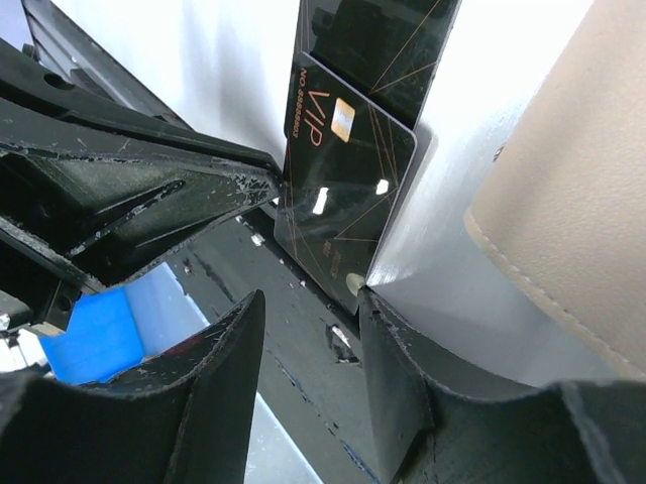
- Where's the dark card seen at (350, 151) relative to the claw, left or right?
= right
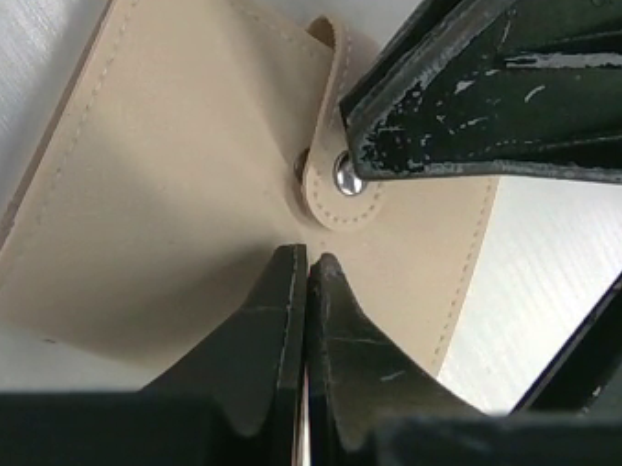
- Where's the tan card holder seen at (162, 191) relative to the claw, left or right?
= left
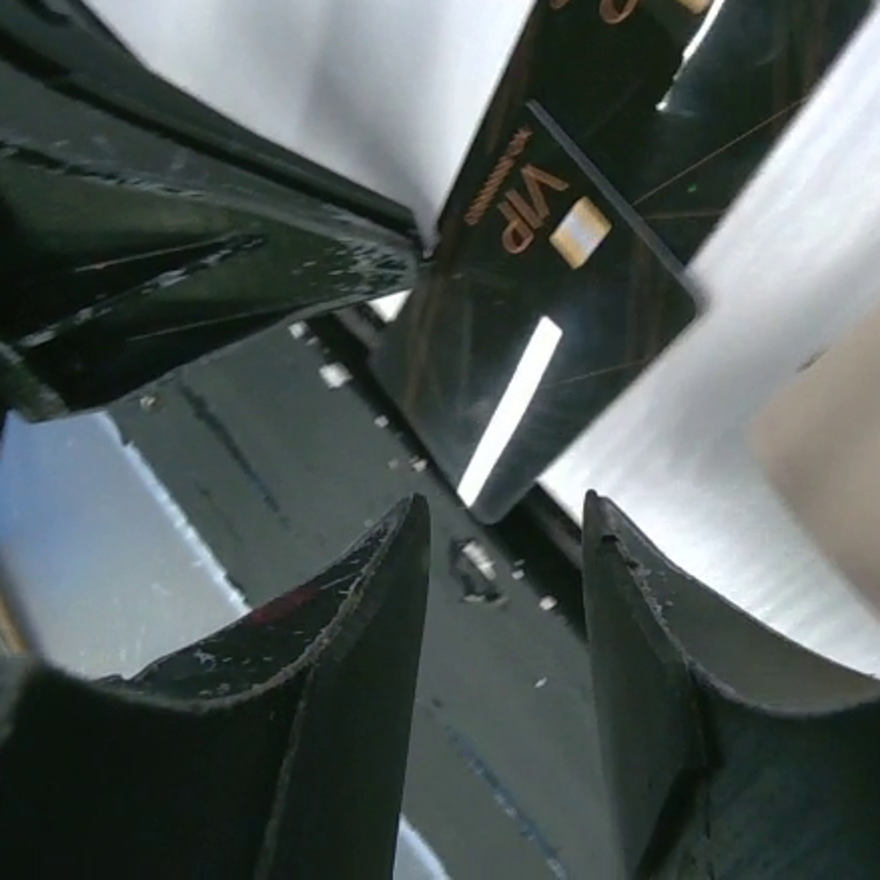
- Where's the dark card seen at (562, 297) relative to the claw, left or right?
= right
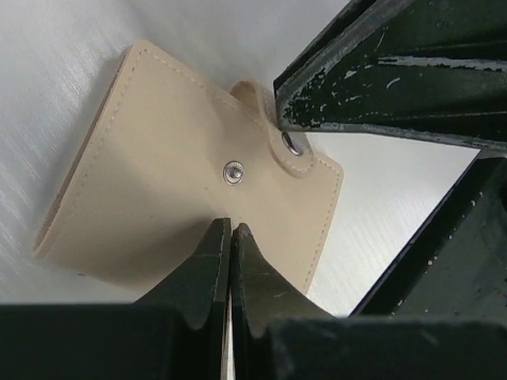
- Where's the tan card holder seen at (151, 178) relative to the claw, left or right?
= left
